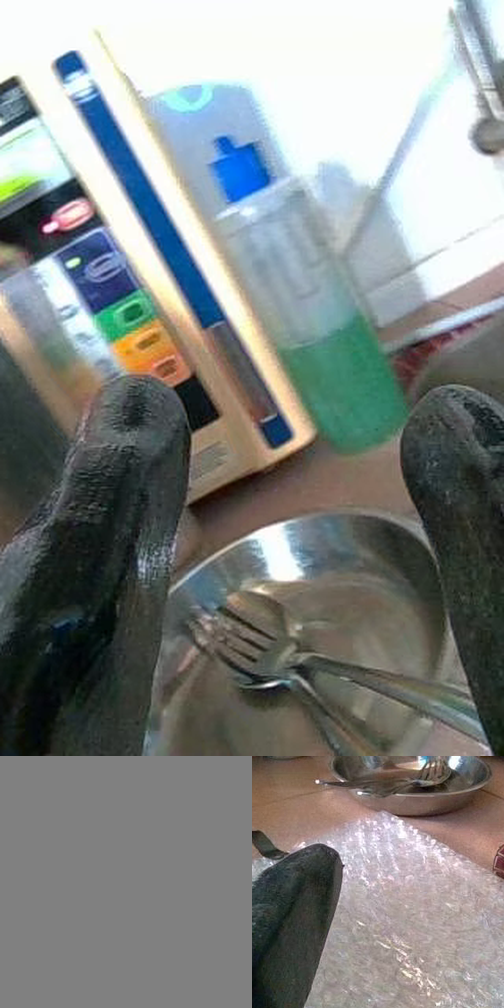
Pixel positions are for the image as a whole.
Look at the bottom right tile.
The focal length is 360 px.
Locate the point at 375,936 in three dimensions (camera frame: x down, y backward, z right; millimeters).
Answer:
(27, -182, 0)

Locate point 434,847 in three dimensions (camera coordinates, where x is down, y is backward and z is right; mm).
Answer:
(-24, -247, 40)

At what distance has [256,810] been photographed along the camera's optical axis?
0.343 m

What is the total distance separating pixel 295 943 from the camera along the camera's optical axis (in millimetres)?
74

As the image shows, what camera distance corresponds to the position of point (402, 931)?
0.183 m

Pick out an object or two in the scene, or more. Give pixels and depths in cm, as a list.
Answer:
- bubble wrap [437, 928]: 18.2 cm
- steel bowl [427, 802]: 30.4 cm

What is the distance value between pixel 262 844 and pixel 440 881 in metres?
0.148

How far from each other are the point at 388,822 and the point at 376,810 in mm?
59

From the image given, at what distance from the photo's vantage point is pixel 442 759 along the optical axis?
404 millimetres

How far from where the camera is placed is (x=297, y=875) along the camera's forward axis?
0.080 metres

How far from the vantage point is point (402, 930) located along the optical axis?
0.601 feet

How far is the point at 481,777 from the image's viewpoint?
35.0cm

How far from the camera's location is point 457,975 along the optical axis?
0.519ft

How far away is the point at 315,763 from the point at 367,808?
0.150 metres

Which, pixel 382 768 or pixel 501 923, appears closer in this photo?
pixel 501 923

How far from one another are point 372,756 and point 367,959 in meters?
0.299

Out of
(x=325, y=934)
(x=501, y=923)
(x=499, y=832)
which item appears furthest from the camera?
(x=499, y=832)
